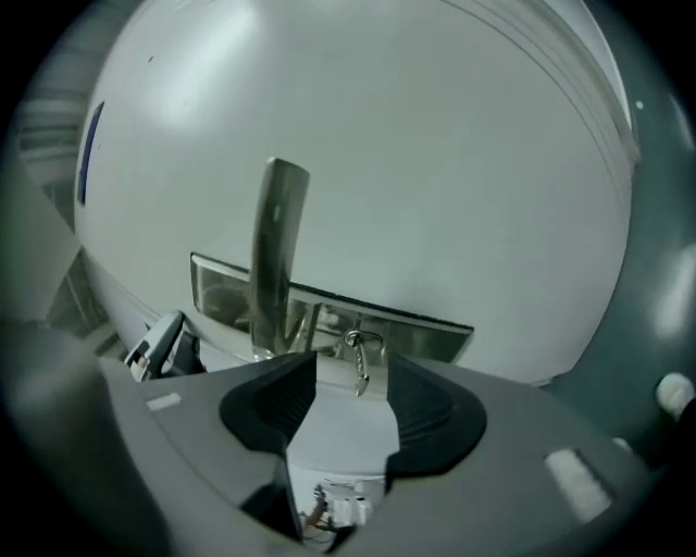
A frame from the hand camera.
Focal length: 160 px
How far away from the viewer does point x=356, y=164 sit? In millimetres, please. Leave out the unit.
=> 111
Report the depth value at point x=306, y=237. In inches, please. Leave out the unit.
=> 5.0
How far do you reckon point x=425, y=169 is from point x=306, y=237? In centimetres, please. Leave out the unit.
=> 11.0
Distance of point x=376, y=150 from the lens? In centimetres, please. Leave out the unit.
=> 10.7
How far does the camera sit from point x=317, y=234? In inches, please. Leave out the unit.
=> 5.0
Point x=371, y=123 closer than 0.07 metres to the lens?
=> Nope.
